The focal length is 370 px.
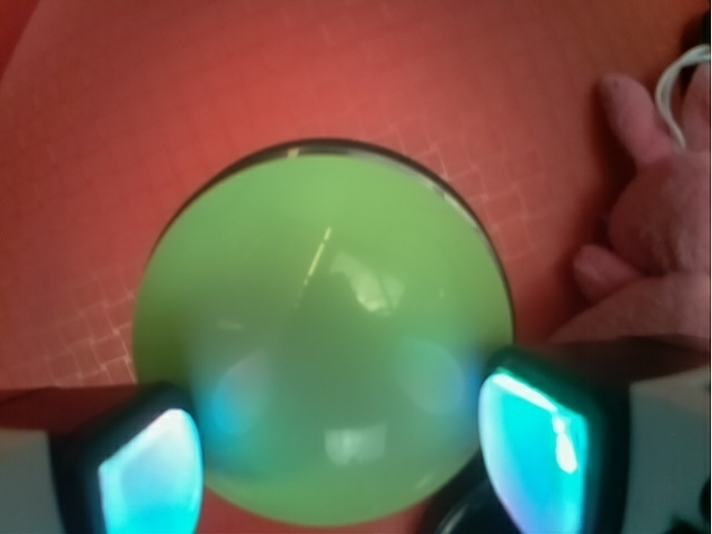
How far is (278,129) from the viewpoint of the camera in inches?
3.62

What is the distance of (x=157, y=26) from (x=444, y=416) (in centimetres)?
11.5

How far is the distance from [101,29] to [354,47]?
0.07 metres

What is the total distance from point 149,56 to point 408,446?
0.11 metres

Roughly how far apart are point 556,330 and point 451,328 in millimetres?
41

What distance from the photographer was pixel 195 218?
2.48 inches

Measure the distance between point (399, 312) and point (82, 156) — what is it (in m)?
0.09

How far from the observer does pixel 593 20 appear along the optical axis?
3.49 inches

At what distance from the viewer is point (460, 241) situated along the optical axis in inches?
2.43

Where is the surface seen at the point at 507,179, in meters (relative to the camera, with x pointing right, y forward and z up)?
(0.043, 0.092, 0.024)

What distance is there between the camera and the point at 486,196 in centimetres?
9.3

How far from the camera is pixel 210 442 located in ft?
0.21

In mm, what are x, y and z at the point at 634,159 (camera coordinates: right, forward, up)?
(70, 81, 27)

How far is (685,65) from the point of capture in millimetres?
82

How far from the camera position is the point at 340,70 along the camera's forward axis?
0.09m

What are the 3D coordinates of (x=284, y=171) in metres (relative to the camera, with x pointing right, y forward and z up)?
(-0.009, 0.062, 0.017)

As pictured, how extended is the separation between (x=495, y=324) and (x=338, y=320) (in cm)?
2.7

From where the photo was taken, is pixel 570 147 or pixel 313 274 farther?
pixel 570 147

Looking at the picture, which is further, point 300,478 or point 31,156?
point 31,156

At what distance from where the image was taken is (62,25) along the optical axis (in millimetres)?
90

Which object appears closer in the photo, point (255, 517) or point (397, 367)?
point (397, 367)
